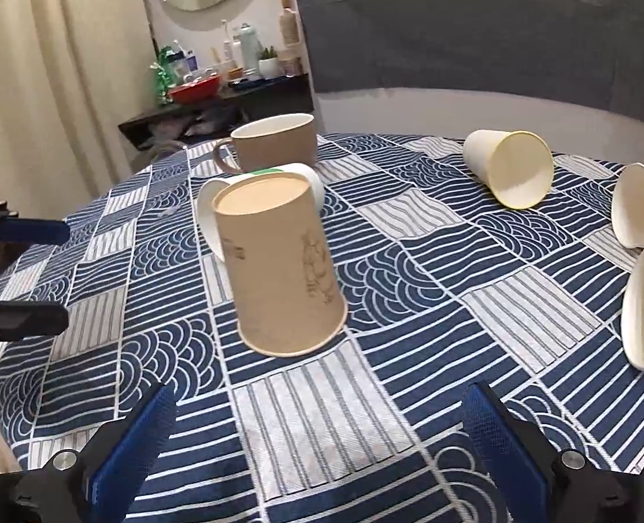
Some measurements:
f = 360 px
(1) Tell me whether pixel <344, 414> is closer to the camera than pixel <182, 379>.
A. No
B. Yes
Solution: B.
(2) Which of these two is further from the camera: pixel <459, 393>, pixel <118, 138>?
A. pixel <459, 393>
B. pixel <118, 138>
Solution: B.
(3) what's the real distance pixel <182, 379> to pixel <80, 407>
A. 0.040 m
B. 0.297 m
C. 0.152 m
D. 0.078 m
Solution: D.
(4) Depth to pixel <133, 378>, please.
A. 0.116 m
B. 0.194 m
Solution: B.
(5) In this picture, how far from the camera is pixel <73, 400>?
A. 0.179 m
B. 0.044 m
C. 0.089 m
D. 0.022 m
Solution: A.
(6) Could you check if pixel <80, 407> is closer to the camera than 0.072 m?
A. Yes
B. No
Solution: B.
